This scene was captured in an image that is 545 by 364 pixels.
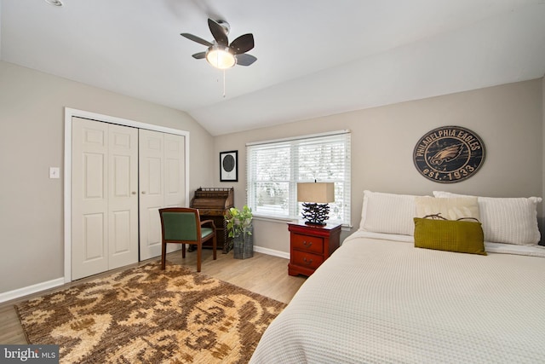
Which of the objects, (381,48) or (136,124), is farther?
(136,124)

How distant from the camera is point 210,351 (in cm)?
158

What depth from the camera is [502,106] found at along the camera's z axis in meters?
2.15

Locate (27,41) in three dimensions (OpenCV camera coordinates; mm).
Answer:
(-2231, -1280, 1973)

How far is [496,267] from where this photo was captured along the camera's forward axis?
1.36m

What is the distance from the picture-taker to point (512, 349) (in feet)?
2.30

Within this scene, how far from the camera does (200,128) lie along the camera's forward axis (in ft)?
13.9

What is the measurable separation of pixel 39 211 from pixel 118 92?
178 cm

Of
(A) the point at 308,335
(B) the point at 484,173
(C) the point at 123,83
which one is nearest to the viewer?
(A) the point at 308,335

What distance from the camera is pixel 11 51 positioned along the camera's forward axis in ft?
6.91

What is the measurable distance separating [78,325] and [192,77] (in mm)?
2732

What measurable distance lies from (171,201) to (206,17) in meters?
2.90

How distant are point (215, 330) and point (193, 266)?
1.49 m

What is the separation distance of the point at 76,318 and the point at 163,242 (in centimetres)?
114

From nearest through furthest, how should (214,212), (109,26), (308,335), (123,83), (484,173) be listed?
(308,335) → (109,26) → (484,173) → (123,83) → (214,212)

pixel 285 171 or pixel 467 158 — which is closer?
pixel 467 158

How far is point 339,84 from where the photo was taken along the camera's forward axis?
8.68 feet

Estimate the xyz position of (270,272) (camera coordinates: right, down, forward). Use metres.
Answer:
(-0.03, 1.23, 2.94)

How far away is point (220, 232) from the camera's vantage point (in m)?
3.93

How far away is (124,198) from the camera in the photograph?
3180 mm

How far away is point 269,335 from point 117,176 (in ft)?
10.4

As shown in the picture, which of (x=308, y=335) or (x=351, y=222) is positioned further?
(x=351, y=222)

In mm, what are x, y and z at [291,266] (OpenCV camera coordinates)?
(250, 1099, 2822)
